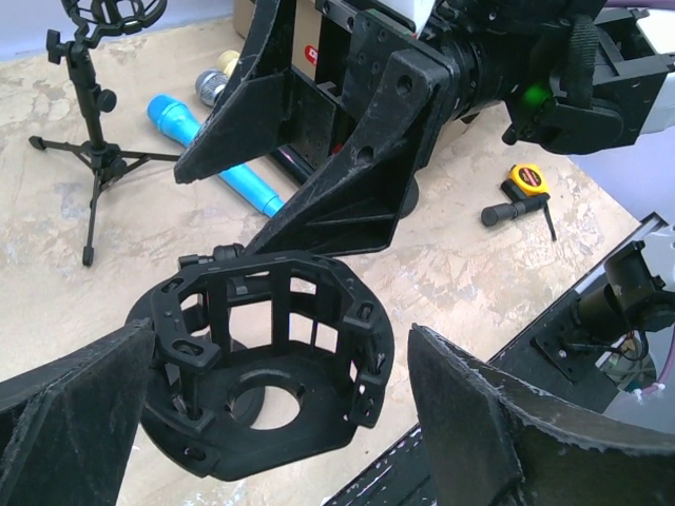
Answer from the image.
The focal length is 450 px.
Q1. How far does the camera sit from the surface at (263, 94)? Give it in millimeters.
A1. 246 millimeters

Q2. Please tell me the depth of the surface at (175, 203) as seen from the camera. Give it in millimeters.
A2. 554 millimeters

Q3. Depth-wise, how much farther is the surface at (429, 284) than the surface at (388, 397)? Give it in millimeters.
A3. 97 millimeters

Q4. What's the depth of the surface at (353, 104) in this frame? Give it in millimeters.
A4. 225 millimeters

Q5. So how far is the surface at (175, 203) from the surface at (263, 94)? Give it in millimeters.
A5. 349 millimeters

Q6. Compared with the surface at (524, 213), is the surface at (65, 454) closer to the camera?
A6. yes

